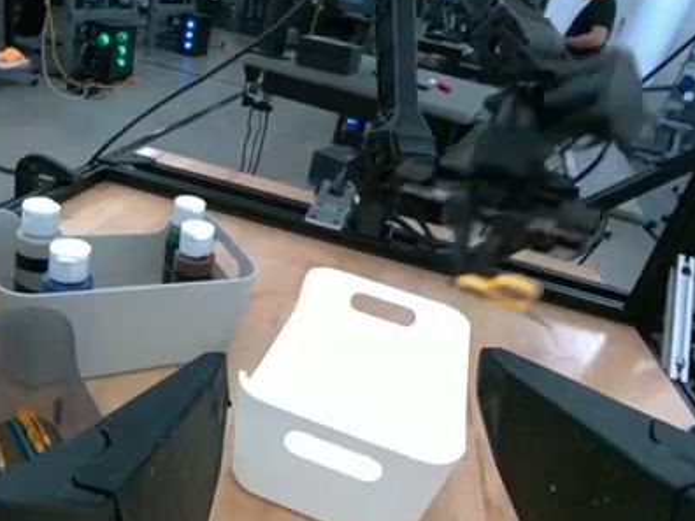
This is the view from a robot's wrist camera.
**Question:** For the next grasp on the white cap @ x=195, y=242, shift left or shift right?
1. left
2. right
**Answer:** 1

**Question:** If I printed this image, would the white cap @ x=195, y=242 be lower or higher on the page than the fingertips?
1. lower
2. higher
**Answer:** 2

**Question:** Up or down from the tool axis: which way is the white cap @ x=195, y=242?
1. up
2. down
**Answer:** 2

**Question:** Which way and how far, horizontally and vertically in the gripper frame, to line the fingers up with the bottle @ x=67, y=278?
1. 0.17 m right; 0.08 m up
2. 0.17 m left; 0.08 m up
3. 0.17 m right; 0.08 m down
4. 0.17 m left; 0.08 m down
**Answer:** 4

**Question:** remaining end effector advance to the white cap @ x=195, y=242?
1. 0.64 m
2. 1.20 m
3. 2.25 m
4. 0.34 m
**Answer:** 4

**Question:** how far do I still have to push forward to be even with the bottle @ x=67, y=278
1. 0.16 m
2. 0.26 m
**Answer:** 2

